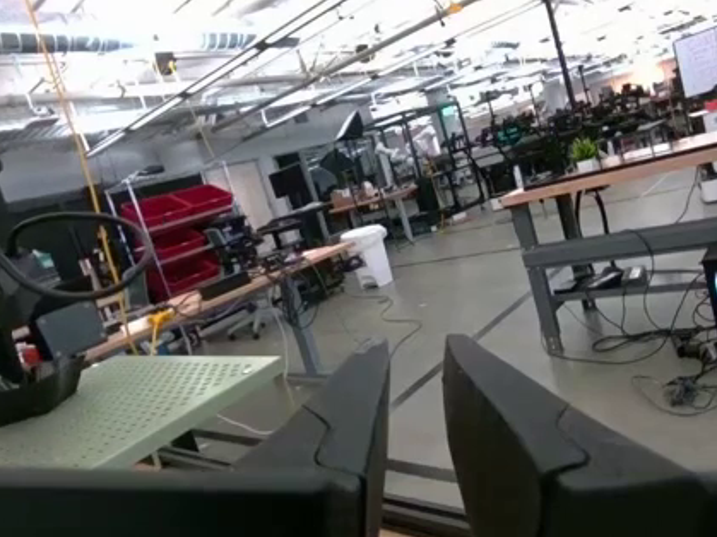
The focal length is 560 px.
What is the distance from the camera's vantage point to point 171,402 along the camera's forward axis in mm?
427

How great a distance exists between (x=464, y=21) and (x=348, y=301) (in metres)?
2.643

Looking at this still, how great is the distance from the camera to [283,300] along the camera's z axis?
3.276 meters

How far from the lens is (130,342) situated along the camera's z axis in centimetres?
221.2

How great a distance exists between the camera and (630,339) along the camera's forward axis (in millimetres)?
2664

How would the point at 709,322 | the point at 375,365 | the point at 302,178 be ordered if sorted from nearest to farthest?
the point at 375,365, the point at 709,322, the point at 302,178

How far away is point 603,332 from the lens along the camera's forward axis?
111.36 inches

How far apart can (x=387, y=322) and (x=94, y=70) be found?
294.0 cm

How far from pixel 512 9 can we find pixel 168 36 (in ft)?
9.315

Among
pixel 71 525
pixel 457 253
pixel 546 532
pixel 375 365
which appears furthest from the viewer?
pixel 457 253

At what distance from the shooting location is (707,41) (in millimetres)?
3437

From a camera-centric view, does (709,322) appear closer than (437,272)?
Yes

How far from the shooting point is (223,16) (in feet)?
14.198

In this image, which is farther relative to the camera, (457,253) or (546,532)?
(457,253)

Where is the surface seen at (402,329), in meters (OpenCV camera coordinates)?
(0.310, 0.423, 3.872)

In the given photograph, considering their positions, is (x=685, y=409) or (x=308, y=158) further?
(x=308, y=158)

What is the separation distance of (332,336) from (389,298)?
0.880 m

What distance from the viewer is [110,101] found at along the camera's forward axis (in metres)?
4.518

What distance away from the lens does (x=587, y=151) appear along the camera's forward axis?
7.634 ft

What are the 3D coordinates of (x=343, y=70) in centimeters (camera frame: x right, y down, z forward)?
(-13.7, -177.1, 494.0)

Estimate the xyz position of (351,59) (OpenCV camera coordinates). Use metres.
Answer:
(-0.060, -1.838, 4.831)

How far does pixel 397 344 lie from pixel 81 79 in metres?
3.144

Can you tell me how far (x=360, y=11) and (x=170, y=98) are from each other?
1.788 m
